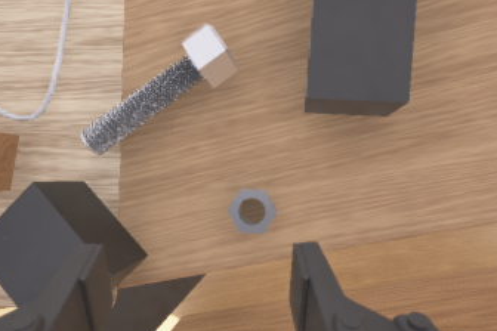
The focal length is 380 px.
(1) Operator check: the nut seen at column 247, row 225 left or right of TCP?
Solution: Right
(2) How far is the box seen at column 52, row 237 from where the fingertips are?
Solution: Approx. 11.9 cm
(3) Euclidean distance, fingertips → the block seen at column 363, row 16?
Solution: Approx. 14.7 cm
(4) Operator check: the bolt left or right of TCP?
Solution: Left
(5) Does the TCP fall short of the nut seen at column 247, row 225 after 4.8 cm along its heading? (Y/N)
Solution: Y
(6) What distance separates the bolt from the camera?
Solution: Approx. 22.5 cm
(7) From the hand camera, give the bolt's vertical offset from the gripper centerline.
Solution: Up 3.0 cm
